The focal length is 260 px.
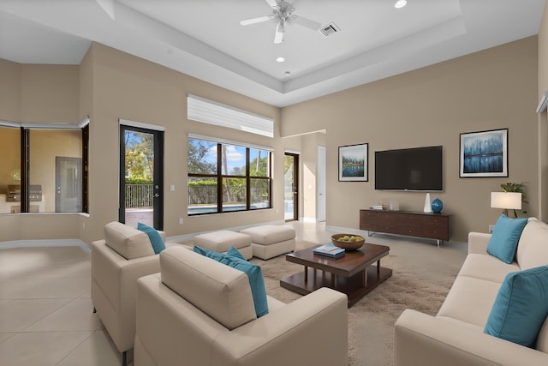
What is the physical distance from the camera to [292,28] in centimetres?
434

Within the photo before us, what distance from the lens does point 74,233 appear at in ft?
16.4

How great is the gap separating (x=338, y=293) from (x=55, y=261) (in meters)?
4.48

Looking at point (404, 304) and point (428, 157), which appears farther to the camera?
point (428, 157)

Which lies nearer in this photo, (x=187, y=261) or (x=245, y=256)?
(x=187, y=261)

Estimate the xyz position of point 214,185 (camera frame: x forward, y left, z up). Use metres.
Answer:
(6.14, 1.38, -0.06)

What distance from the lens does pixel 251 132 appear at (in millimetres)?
6871

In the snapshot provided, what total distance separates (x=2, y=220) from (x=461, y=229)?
8247 mm

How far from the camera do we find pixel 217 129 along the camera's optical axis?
609 cm

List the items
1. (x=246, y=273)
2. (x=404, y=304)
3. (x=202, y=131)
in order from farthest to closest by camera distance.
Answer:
(x=202, y=131) → (x=404, y=304) → (x=246, y=273)

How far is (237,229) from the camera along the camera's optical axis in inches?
253

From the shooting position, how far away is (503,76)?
4336mm

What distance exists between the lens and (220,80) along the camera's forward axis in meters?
5.74

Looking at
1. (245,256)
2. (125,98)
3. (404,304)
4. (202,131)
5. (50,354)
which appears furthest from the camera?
(202,131)

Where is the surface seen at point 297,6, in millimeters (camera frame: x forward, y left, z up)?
(3875, -344, 2580)

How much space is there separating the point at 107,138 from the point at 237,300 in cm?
439

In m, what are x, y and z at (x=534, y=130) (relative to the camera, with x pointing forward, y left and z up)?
(4.07, -4.01, 0.80)

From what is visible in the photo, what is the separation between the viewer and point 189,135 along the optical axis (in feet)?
18.2

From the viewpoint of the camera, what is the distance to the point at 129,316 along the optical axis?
1771 mm

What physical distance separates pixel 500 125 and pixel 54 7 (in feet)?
22.1

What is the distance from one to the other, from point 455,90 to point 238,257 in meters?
5.25

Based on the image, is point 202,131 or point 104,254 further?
point 202,131

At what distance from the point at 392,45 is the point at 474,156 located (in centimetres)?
245
